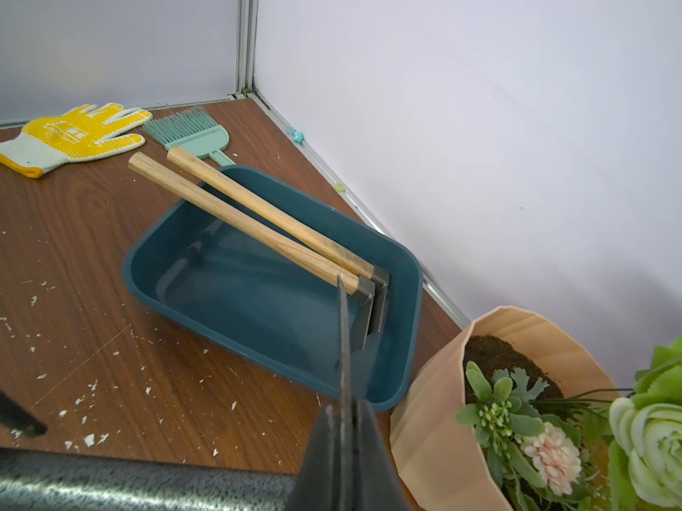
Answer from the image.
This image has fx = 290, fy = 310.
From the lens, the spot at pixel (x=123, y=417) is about 29.5 centimeters away.
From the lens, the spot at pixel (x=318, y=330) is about 42.3 centimeters away.
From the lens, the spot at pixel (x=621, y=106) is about 29.8 centimeters away.
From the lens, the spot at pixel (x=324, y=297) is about 45.8 centimeters away.
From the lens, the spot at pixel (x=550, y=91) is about 33.2 centimeters away.
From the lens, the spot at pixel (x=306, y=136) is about 65.9 centimeters away.
